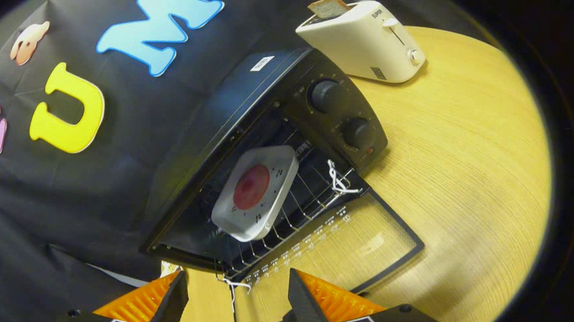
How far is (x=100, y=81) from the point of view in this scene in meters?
0.448

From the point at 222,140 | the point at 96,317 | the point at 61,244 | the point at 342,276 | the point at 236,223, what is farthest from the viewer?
the point at 61,244

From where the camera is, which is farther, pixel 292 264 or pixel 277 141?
pixel 277 141

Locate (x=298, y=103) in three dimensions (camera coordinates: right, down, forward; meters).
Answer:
(0.012, -0.060, 0.193)

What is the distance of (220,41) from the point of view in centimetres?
55.8

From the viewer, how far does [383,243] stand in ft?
0.708

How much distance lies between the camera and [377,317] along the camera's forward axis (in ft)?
0.209

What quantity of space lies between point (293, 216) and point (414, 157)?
19.3 centimetres

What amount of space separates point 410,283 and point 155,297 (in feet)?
0.748

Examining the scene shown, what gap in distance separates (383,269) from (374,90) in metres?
0.360

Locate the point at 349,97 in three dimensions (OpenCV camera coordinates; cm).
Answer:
(6.6, -7.5, 20.6)

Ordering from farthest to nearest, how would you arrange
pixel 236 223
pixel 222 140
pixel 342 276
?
pixel 236 223 > pixel 342 276 > pixel 222 140

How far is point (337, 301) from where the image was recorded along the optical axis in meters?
0.092

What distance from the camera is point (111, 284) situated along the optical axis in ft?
1.488

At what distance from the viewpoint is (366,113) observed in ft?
0.747

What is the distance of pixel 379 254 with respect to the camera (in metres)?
0.211

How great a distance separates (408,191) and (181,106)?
63.5 cm

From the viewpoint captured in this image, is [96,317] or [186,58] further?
[186,58]

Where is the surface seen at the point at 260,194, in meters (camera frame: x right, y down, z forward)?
(-0.036, 0.052, 0.289)

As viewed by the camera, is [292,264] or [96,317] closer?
[96,317]

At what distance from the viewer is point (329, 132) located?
0.729 feet

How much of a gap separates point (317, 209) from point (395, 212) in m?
0.098

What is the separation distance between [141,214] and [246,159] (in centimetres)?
57.5
